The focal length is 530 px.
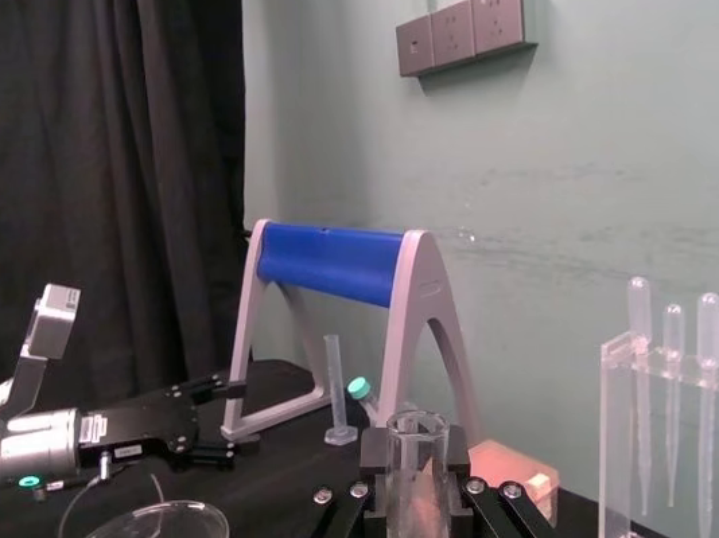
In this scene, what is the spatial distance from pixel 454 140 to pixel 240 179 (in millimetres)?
605

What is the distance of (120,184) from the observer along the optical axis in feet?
3.569

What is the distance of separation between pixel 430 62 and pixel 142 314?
2.489 feet

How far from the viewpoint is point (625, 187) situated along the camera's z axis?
68.5 centimetres

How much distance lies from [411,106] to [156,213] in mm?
547

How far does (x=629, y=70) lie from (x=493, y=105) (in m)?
0.218

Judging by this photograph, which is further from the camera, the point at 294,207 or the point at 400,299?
the point at 294,207

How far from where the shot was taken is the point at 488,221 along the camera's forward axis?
2.871ft

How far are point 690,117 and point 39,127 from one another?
1.215m

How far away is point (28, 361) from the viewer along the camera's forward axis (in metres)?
0.399

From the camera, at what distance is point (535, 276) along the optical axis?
822mm

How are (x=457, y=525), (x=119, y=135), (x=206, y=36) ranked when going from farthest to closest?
(x=206, y=36)
(x=119, y=135)
(x=457, y=525)

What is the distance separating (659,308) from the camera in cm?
67.7

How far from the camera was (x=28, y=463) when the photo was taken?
43.4cm

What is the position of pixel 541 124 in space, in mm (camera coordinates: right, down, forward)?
(269, -214, 766)

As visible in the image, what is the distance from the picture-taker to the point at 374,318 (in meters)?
1.200

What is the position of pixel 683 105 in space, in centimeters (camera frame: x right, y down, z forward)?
(38.9, -19.7, 61.2)

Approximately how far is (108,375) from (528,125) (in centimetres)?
105.8

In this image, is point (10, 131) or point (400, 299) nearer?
point (400, 299)

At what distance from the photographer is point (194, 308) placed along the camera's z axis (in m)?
1.032

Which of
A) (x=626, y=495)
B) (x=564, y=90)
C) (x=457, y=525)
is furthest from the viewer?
(x=564, y=90)

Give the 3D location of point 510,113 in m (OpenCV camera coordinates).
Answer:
(0.234, -0.241, 0.805)

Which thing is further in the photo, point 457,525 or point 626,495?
point 626,495
